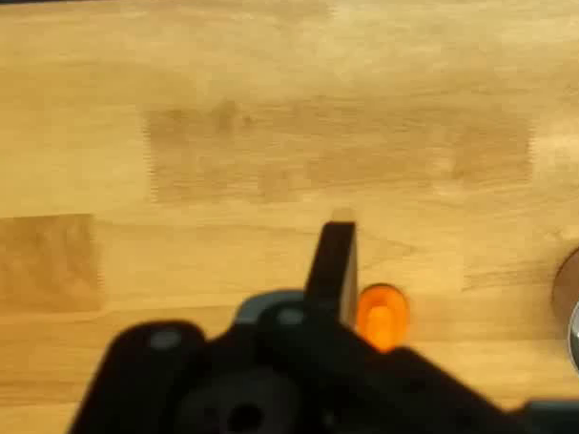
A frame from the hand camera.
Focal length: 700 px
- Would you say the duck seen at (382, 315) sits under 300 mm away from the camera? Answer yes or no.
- No
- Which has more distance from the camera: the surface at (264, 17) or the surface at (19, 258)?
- The surface at (19, 258), I'd say.
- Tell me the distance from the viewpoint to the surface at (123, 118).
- I'd estimate 518 mm.
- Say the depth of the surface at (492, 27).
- About 448 mm.
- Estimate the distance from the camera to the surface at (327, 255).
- Close to 140 mm.
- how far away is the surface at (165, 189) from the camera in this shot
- The camera is 528 mm from the surface at (165, 189).
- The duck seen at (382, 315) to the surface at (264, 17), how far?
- Looks like 218 mm.
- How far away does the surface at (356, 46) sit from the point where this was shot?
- 470 mm from the camera.
